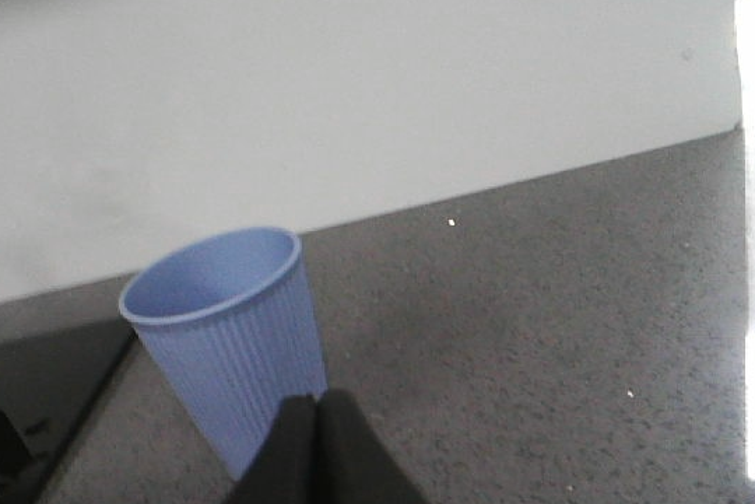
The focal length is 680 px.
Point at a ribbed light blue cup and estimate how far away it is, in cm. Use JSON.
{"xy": [220, 312], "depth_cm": 26.2}
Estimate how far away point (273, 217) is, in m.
0.599
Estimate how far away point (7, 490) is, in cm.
37.2
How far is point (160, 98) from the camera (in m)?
0.560
